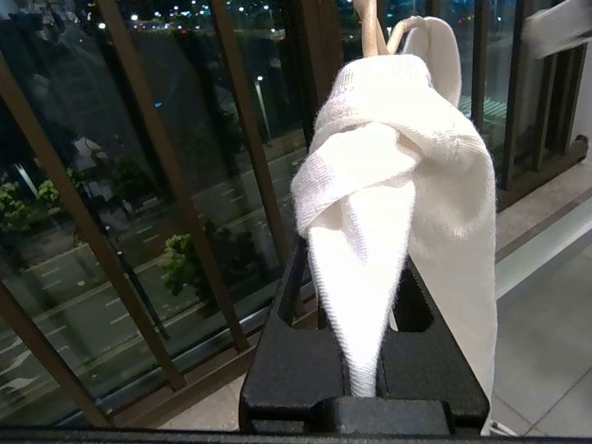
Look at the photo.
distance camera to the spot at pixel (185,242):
0.65 m
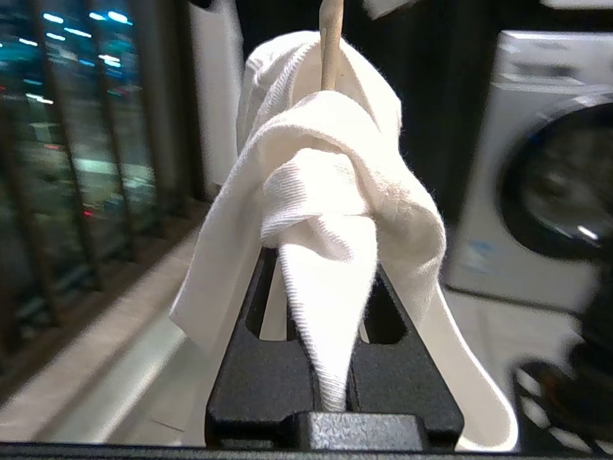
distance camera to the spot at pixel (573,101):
1.20 m
